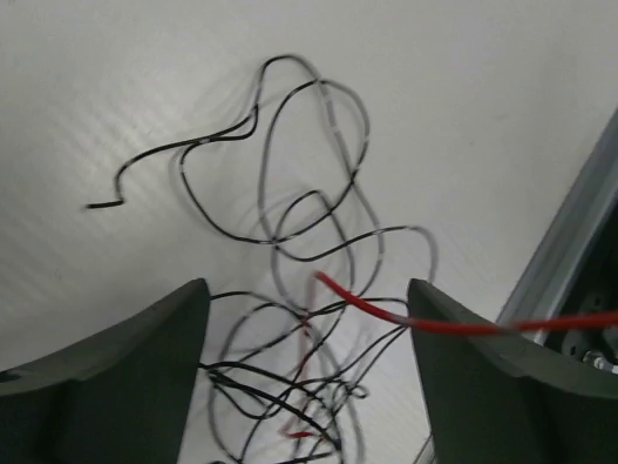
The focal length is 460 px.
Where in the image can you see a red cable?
(362, 304)

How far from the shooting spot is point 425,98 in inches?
8.92

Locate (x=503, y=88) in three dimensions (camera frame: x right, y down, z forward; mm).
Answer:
(110, -81, 258)

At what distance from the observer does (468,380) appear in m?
0.105

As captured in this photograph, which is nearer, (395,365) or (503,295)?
(395,365)

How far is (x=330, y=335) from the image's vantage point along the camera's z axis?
0.205 meters

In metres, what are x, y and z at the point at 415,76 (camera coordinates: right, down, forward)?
(0.052, -0.075, 0.223)

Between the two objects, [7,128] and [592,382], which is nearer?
[592,382]

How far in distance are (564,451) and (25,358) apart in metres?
0.149

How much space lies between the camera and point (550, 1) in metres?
0.277

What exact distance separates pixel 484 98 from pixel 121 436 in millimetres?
237

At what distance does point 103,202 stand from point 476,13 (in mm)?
210

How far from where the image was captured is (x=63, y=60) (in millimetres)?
145

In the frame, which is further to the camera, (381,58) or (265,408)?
(381,58)

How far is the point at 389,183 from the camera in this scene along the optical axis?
8.57 inches

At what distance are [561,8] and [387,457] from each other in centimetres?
28.2

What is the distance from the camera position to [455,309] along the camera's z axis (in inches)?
4.73

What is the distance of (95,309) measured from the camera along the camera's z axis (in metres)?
0.154
